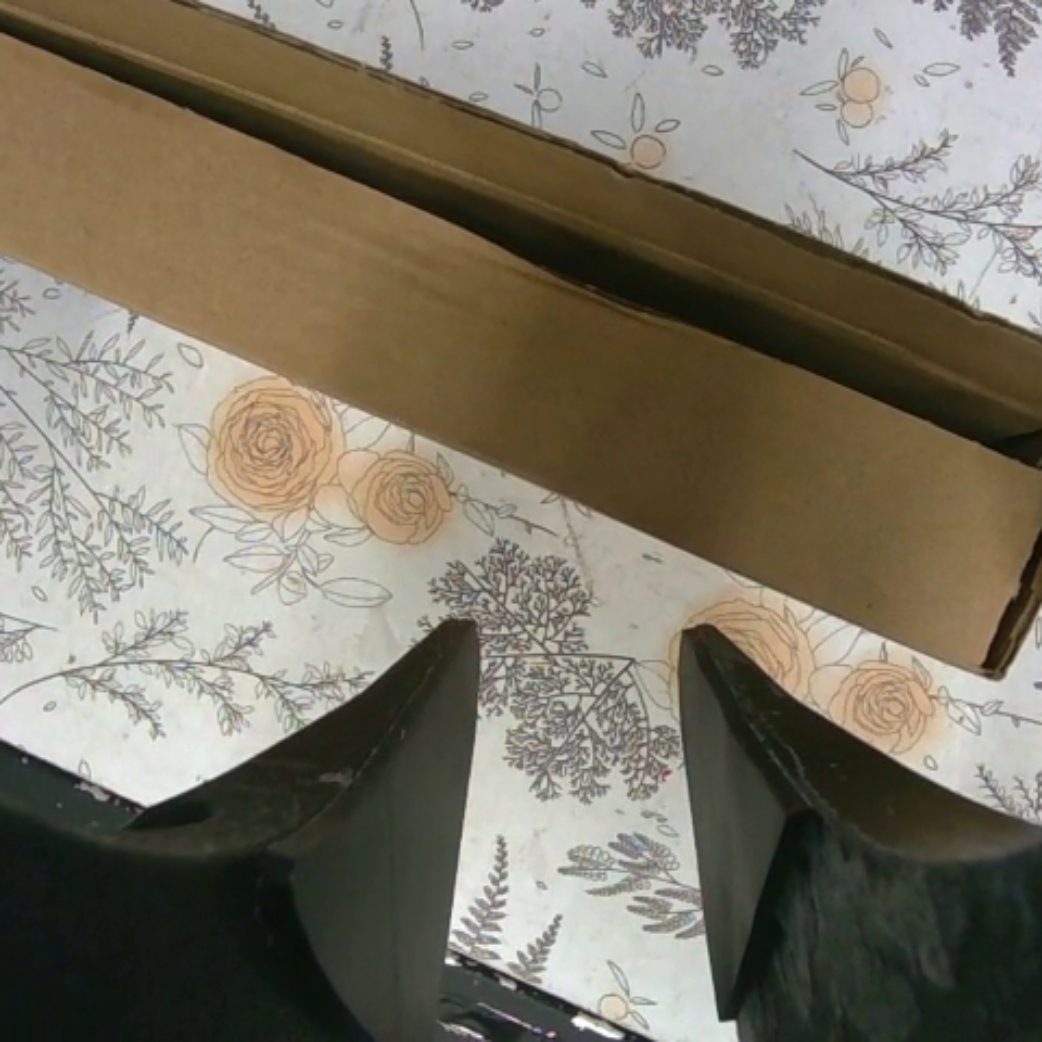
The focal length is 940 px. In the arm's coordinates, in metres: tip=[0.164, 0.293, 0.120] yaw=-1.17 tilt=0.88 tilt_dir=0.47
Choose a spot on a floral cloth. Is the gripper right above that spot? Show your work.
Floral cloth: at (109, 541)
Spot straight below the gripper: (616, 595)
Offset right in the image ≈ -0.149 m
Offset up in the image ≈ 0.015 m
Image right, in the arm's axes = (cos(yaw), sin(yaw)) = (cos(-1.17), sin(-1.17)) = (0.390, -0.921)
Image up, in the arm's axes = (-sin(yaw), cos(yaw)) = (0.921, 0.390)
Move = offset right × image right + offset up × image up = -0.149 × (0.390, -0.921) + 0.015 × (0.921, 0.390) = (-0.044, 0.143) m
Target = tip + move = (0.164, 0.293) + (-0.044, 0.143) = (0.120, 0.436) m
Length of the move = √((-0.044)² + 0.143²) = 0.150 m
Lined up (within 0.02 m)? 0.150 ≥ 0.02, so no
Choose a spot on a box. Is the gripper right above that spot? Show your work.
Box: at (602, 331)
Spot straight below the gripper: (616, 595)
Offset right in the image ≈ 0.005 m
Offset up in the image ≈ 0.046 m
Image right, in the arm's axes = (cos(yaw), sin(yaw)) = (cos(-1.17), sin(-1.17)) = (0.390, -0.921)
Image up, in the arm's axes = (-sin(yaw), cos(yaw)) = (0.921, 0.390)
Move = offset right × image right + offset up × image up = 0.005 × (0.390, -0.921) + 0.046 × (0.921, 0.390) = (0.044, 0.013) m
Target = tip + move = (0.164, 0.293) + (0.044, 0.013) = (0.208, 0.306) m
Length of the move = √(0.044² + 0.013²) = 0.046 m
Lined up (within 0.02 m)? 0.046 ≥ 0.02, so no
